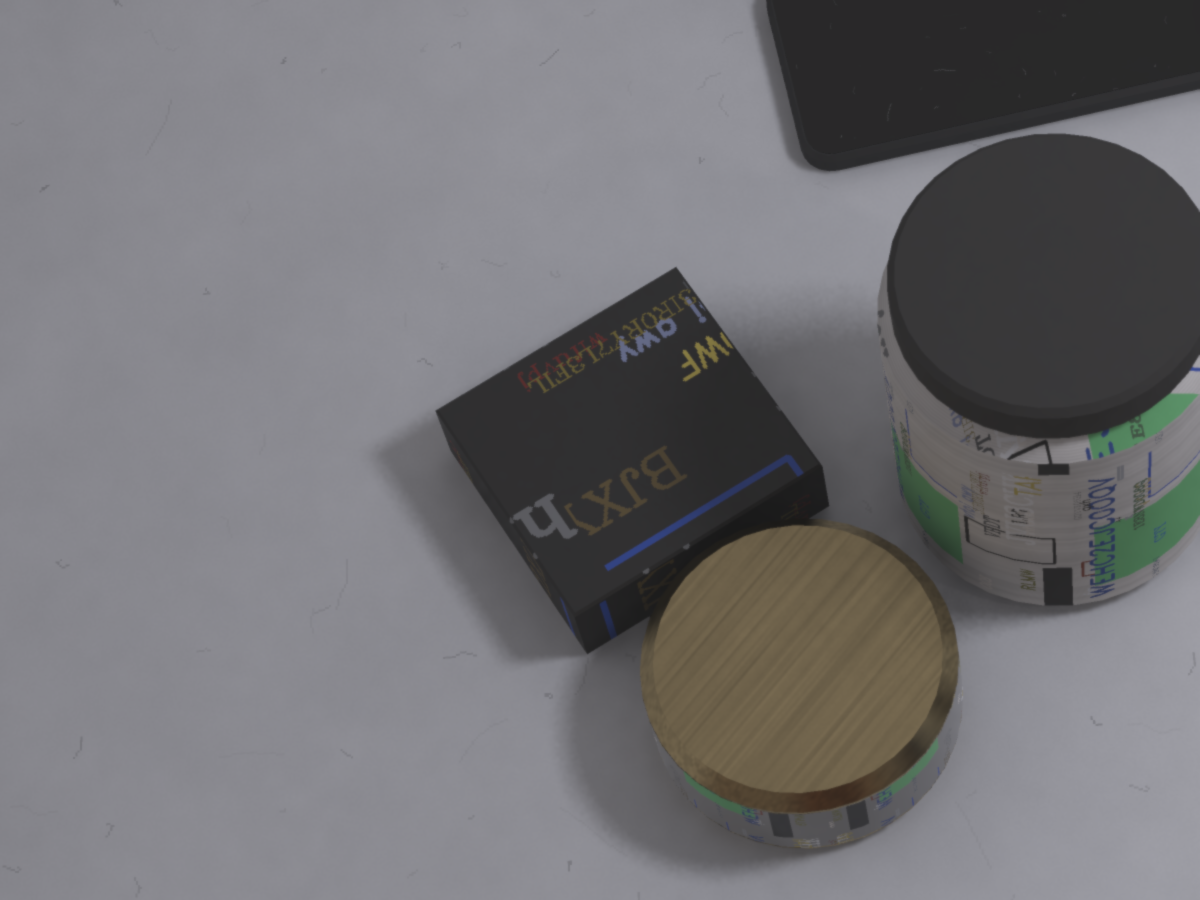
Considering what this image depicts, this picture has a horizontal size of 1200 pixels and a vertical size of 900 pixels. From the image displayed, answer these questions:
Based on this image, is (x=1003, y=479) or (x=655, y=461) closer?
(x=1003, y=479)

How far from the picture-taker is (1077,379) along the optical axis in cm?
86.0

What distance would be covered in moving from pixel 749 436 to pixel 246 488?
151 millimetres

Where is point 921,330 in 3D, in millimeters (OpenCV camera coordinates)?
(80, -30, 872)

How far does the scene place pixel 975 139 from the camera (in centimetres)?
102.5

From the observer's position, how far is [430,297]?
3.370 feet

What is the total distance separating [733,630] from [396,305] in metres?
0.165

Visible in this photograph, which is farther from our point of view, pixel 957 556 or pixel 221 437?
pixel 221 437

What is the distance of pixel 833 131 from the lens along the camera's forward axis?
102.5 cm

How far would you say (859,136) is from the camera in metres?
1.023

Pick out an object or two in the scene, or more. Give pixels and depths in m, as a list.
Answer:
- box (629,454): 0.965 m
- can (802,682): 0.919 m

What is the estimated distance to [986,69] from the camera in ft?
3.370

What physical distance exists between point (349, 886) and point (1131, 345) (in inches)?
10.28

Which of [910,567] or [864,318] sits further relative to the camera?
[864,318]

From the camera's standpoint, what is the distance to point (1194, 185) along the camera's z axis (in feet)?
3.313

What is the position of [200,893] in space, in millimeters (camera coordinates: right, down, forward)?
(-109, 121, 952)

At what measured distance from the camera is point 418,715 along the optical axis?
96.8cm

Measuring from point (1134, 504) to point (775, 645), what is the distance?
4.01 inches
